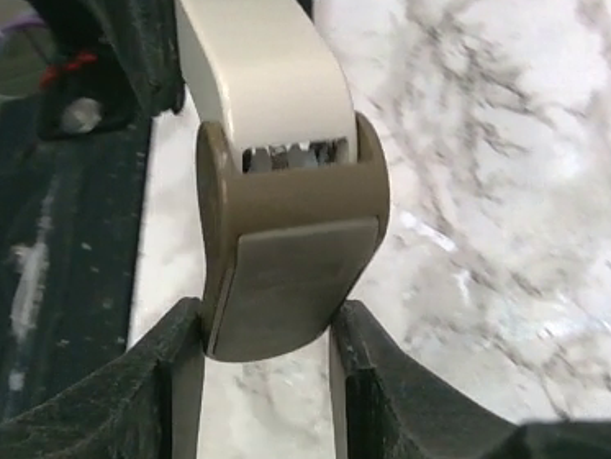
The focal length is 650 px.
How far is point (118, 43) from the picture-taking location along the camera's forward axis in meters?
0.138

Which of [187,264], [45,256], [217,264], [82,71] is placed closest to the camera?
[217,264]

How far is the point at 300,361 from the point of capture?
12.14 inches

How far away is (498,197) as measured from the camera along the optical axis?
32.1 cm

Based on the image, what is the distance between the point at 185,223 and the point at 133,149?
0.242ft

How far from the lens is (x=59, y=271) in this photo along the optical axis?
37.6cm

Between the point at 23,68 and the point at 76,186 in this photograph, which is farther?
the point at 23,68

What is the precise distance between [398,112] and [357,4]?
97mm

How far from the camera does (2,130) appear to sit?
453mm

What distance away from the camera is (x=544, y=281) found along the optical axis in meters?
0.294

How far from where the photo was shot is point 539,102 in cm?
34.1

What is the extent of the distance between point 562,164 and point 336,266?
0.795 ft

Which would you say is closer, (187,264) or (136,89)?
(136,89)

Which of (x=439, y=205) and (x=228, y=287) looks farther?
(x=439, y=205)

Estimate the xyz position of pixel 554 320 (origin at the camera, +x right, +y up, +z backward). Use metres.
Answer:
(0.109, -0.040, -0.284)

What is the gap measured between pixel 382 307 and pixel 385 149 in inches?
3.63

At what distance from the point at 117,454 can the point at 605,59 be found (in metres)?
0.344

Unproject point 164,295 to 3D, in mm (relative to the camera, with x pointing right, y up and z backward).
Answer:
(-76, -36, -348)

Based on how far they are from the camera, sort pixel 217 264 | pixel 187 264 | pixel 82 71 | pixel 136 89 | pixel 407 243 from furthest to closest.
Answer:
pixel 82 71
pixel 187 264
pixel 407 243
pixel 136 89
pixel 217 264

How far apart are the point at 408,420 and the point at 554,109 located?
296 millimetres

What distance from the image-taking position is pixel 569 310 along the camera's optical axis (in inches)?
11.20

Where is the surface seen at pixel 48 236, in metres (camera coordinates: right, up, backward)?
(-0.157, -0.004, -0.391)

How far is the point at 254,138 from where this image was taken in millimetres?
100
